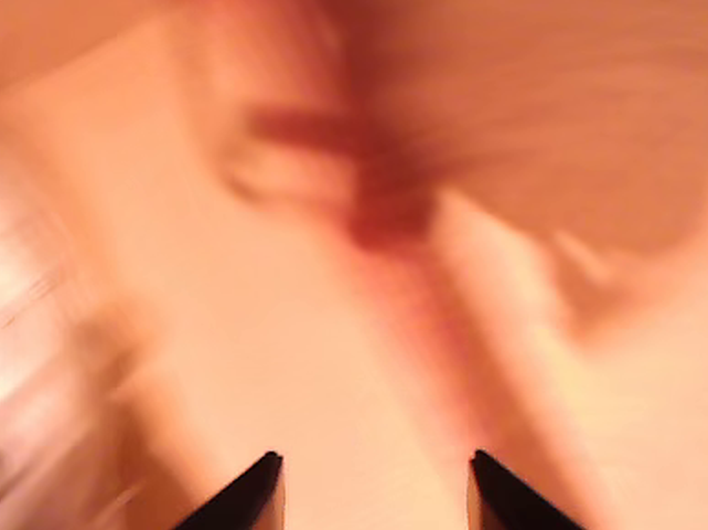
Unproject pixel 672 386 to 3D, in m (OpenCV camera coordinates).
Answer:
(0.102, 0.039, 0.266)

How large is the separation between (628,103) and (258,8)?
0.12m

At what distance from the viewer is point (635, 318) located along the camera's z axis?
268mm

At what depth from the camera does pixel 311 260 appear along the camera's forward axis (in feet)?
0.92

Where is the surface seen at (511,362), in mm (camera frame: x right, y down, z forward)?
(52, 32, 273)

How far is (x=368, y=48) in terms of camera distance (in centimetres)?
27.9

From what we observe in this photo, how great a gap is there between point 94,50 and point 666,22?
0.19 metres

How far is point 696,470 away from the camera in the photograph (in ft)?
0.87

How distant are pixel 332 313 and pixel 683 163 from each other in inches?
4.83

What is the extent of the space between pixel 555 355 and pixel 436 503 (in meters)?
0.06

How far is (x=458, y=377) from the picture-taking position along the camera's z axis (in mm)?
275

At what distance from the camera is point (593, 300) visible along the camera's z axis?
269 mm

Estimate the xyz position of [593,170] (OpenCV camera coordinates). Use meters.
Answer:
(0.077, -0.030, 0.269)

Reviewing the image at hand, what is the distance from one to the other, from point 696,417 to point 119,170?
207 mm

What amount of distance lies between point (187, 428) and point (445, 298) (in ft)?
0.33

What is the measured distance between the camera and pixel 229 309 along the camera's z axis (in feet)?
0.93

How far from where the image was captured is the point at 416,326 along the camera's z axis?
10.88 inches

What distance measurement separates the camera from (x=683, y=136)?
26.6cm
